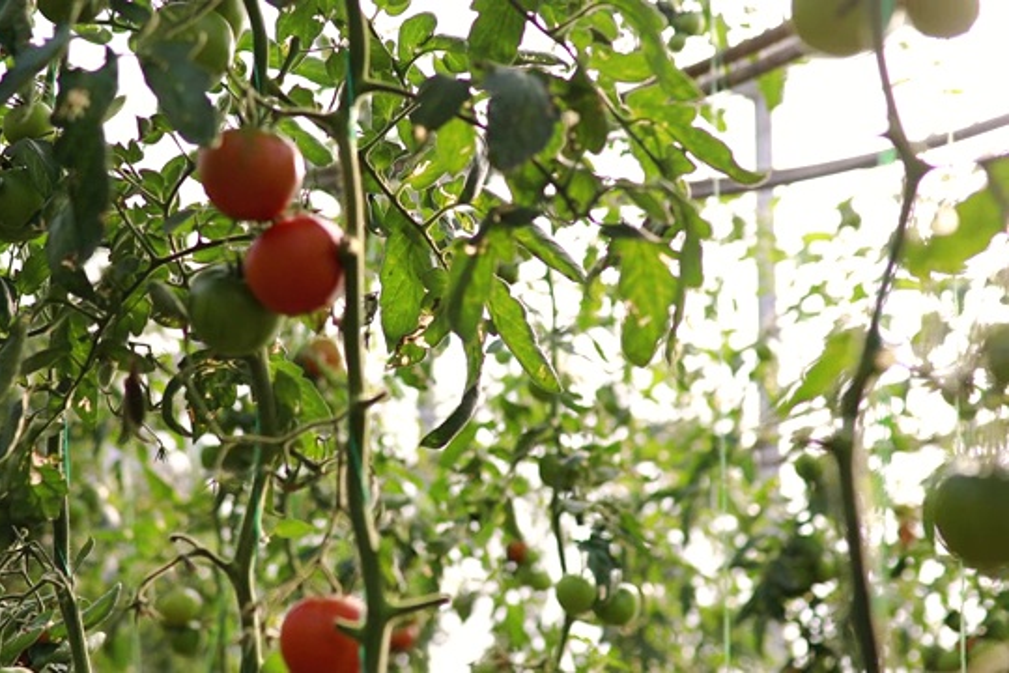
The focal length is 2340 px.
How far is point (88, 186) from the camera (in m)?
1.432
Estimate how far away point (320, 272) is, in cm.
143.3
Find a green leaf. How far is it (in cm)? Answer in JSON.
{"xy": [83, 163], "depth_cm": 143.2}
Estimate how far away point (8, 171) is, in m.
1.852
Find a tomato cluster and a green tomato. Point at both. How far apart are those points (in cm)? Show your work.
Tomato cluster: pixel (279, 247), depth ≈ 143.9 cm
Green tomato: pixel (228, 315), depth ≈ 150.1 cm
Offset in the image plane ≈ 5.4 cm
Depth offset = 150.1 − 143.9 = 6.2 cm
Distance = √(offset in the image plane² + depth offset²) = √(5.4² + 6.2²) = 8.2 cm
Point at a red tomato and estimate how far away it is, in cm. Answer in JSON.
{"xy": [296, 264], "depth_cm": 143.2}
